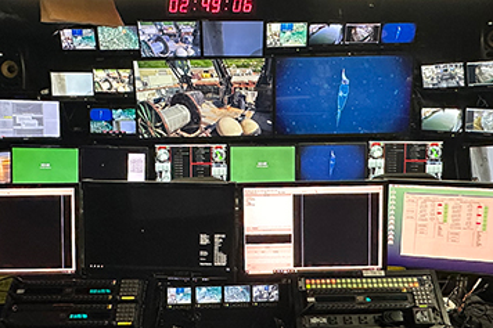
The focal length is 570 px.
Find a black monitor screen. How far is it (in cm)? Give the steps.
Location: (158, 226)
Opposite edges: (83, 223), (233, 227)
Span in the image = sqrt((233 - 83)^2 + (227 - 223)^2) = 150 px
True span ≈ 51.0 cm
Distance = focal length * true span / span in the image = 570 * 51.0 / 150 = 193.8 cm
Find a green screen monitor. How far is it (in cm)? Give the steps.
Location: (45, 165)
Opposite edges: (13, 166), (76, 165)
Span in the image = sqrt((76 - 13)^2 + (166 - 165)^2) = 63 px
True span ≈ 42.7 cm
Distance = focal length * true span / span in the image = 570 * 42.7 / 63 = 386.3 cm
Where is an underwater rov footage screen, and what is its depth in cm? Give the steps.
Location: (342, 94)
Opposite edges: (274, 98), (410, 92)
Span in the image = sqrt((410 - 274)^2 + (98 - 92)^2) = 136 px
True span ≈ 90.7 cm
Distance = focal length * true span / span in the image = 570 * 90.7 / 136 = 380.1 cm
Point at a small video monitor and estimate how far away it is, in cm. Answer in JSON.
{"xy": [464, 227], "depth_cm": 196.7}
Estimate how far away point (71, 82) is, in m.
3.805
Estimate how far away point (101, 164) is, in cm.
384.7
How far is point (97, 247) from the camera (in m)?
1.952
